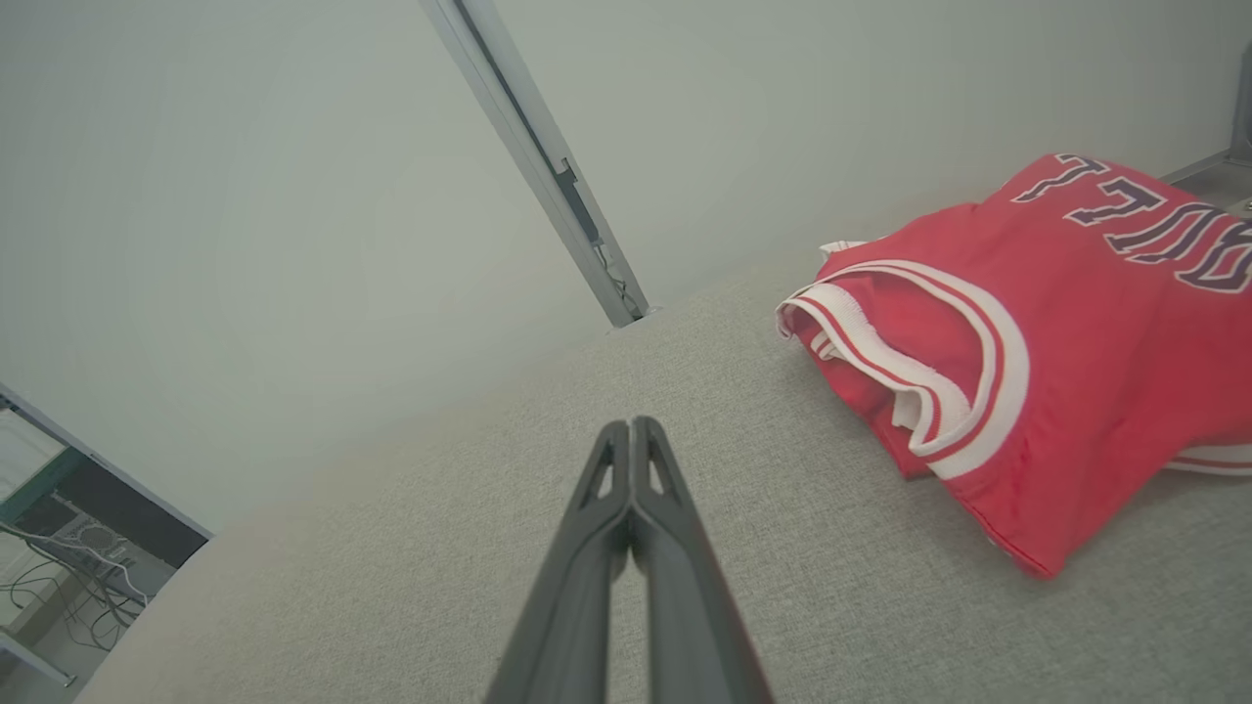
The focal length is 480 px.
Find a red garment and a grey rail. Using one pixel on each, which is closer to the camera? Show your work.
Red garment: at (1056, 323), depth ≈ 19.0 cm
Grey rail: at (538, 156), depth ≈ 68.5 cm
Compare the depths: 19.0 < 68.5
Closer: red garment
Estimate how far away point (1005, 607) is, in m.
0.172
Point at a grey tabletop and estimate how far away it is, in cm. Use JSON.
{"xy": [809, 561], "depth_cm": 21.6}
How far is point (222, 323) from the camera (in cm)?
77.3
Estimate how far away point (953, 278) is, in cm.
22.8
